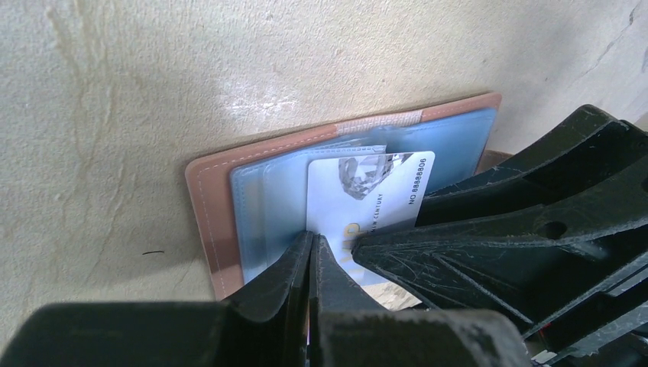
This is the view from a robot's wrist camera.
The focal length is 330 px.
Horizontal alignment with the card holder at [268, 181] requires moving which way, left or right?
left
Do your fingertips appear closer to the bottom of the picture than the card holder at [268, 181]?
yes
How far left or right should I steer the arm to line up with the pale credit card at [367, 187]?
1.0 inches right
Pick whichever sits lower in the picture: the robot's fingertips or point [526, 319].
point [526, 319]
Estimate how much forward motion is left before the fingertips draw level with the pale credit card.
0.6 inches
